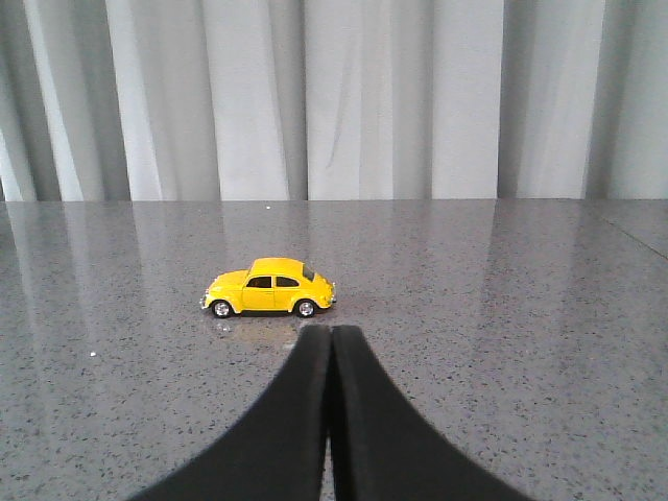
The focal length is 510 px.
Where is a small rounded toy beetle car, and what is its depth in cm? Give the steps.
Location: (279, 284)
Edges: (208, 288), (334, 286)
Apparent size = sqrt((334 - 208)^2 + (288 - 286)^2) = 126 px
True size ≈ 10.6 cm
Depth = focal length * true size / apparent size = 510 * 10.6 / 126 = 42.9 cm
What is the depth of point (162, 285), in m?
0.49
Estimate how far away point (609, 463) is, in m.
0.27
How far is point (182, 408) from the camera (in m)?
0.32
